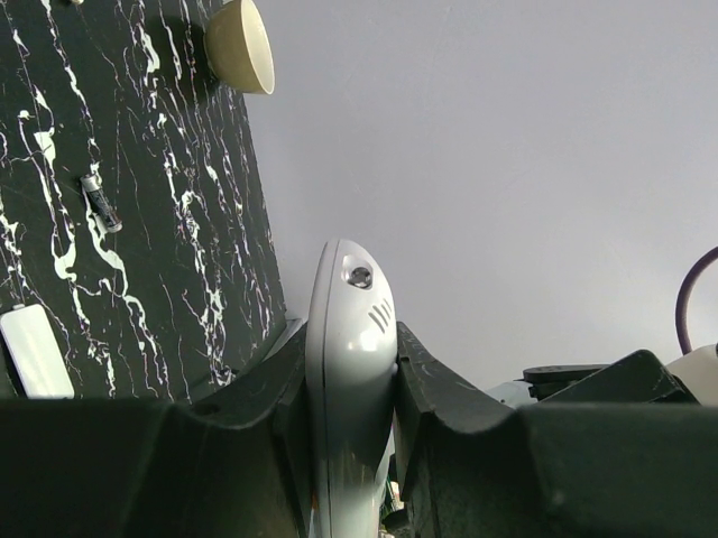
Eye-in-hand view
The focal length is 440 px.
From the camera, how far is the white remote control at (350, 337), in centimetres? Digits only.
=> 9.3
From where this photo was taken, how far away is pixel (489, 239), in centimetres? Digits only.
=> 75.1
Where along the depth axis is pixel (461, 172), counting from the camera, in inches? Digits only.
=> 28.7
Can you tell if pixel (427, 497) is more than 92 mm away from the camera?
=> no
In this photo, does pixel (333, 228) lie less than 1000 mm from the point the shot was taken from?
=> yes
